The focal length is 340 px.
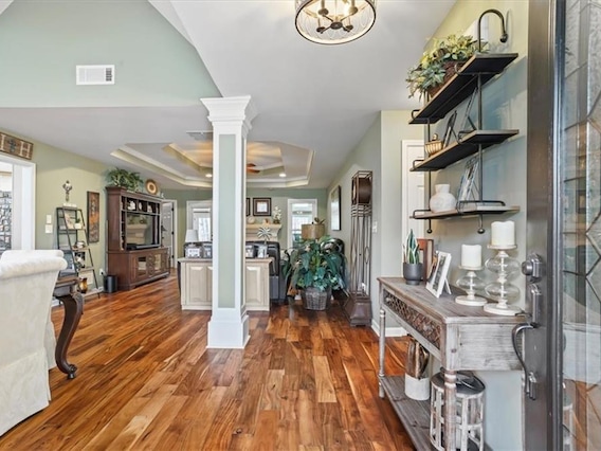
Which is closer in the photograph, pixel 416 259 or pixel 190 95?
pixel 416 259

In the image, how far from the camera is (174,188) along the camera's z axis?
961 centimetres

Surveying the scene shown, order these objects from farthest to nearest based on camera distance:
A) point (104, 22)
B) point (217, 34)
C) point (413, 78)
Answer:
point (104, 22) → point (217, 34) → point (413, 78)

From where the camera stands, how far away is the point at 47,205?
507cm

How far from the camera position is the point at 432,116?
204 cm

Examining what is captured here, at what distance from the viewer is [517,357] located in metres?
1.22

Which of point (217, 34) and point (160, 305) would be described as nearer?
point (217, 34)

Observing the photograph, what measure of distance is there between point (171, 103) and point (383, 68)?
213 cm

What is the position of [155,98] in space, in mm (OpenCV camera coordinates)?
(-1509, -1309, 3492)

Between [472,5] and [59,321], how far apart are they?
503 centimetres

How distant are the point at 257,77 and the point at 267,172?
5.92 m

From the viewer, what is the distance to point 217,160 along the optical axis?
332 cm

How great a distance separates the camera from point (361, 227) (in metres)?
4.52

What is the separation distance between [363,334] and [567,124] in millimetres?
3026

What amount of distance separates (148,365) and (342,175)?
4945 millimetres

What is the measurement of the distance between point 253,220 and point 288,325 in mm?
5903

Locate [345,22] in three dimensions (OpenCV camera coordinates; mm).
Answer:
(270, -1227, 2086)

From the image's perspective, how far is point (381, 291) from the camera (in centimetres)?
230

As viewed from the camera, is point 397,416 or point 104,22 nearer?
point 397,416

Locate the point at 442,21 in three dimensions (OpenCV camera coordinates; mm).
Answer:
(875, -1256, 2148)

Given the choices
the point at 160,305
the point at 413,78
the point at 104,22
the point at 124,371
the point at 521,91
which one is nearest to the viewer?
the point at 521,91

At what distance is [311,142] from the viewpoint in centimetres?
487

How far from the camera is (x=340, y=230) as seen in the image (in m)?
6.93
